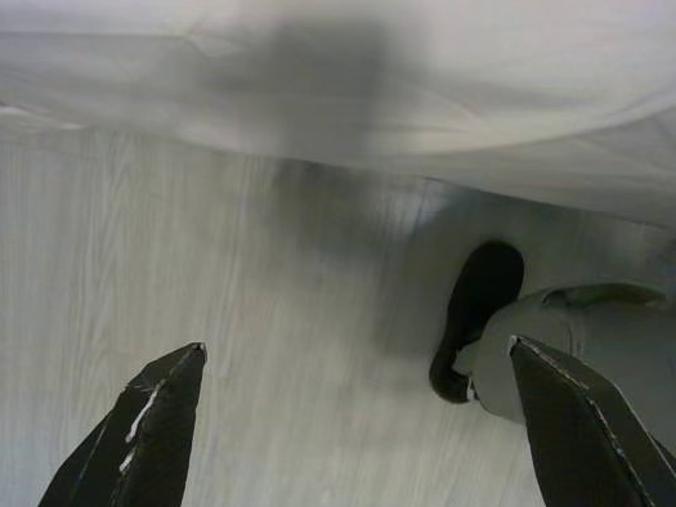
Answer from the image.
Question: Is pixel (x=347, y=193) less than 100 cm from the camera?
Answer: Yes.

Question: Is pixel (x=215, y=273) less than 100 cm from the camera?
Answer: Yes.

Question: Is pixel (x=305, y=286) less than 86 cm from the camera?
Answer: Yes.

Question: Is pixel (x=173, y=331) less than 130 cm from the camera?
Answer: Yes.

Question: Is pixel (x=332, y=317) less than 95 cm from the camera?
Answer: Yes.

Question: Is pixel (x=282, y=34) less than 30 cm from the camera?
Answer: Yes.

